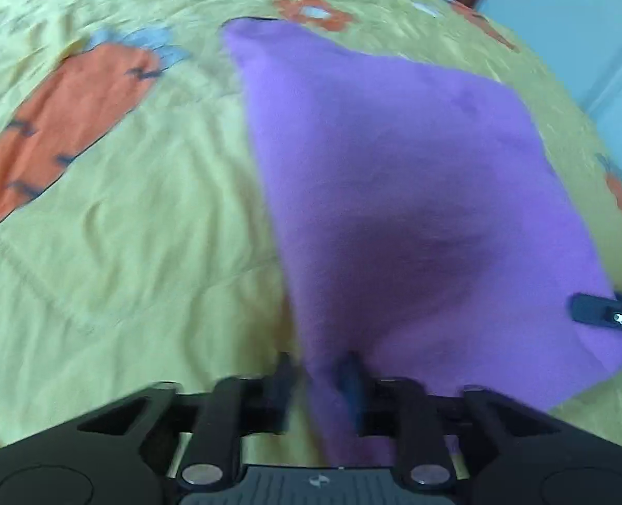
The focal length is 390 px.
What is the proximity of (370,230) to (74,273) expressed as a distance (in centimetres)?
14.1

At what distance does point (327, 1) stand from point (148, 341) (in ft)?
1.491

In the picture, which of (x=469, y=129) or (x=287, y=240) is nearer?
(x=287, y=240)

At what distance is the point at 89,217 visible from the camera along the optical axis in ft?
0.564

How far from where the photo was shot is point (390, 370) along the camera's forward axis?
156mm

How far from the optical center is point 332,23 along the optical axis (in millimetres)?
374

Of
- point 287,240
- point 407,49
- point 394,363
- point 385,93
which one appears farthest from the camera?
point 407,49

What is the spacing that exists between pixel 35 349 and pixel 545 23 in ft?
4.467

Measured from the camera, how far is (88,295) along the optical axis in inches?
5.96

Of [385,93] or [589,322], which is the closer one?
[589,322]

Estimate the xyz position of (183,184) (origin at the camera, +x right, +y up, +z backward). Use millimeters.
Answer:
(-68, 37, -198)

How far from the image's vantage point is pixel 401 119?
0.771ft

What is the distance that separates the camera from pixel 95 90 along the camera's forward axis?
222 mm

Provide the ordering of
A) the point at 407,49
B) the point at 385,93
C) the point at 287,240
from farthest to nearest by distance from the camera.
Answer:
the point at 407,49 → the point at 385,93 → the point at 287,240

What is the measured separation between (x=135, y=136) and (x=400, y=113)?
6.62 inches

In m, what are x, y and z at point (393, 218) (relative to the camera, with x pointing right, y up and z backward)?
(0.041, 0.017, -0.189)

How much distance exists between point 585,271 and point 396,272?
0.145 meters

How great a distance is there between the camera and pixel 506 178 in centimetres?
23.8

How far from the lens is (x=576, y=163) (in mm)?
370

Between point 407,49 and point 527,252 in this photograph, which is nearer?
point 527,252

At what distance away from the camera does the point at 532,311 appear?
191 mm

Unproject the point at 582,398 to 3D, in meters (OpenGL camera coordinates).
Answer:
(0.175, -0.092, -0.191)

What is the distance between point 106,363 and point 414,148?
0.200 meters
